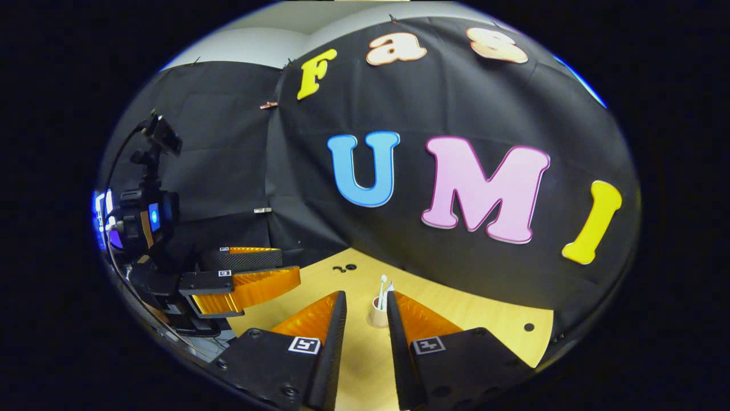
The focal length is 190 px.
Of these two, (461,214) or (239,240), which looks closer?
(461,214)

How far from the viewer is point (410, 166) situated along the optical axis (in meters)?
0.549

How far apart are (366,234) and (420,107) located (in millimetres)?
627

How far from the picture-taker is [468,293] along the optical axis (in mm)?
592

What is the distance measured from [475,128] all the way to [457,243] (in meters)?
0.405

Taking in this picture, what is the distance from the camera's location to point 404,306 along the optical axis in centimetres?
10.8

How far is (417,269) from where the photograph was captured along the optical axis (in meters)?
0.736

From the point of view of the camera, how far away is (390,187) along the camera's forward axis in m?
0.619

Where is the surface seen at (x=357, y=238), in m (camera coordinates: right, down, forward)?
(-0.040, 0.157, 0.880)

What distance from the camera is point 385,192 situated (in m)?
0.640

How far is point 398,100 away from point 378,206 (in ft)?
1.444

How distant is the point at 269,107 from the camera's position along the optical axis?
0.758 metres

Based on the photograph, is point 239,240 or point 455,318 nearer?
point 455,318

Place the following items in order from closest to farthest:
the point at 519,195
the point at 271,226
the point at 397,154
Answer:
the point at 519,195 → the point at 397,154 → the point at 271,226

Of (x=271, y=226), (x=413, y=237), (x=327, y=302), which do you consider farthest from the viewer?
(x=271, y=226)

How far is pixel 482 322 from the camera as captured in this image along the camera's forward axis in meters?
0.421

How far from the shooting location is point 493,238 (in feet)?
1.477

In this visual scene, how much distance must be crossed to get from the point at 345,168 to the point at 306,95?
19.33 inches

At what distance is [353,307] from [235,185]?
0.842 m

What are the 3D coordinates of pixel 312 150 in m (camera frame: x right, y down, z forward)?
(-0.244, -0.311, 0.774)

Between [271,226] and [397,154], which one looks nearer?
[397,154]

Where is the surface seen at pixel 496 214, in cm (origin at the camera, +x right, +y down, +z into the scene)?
(37.0, 1.3, 42.5)

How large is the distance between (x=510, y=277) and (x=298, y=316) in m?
0.662
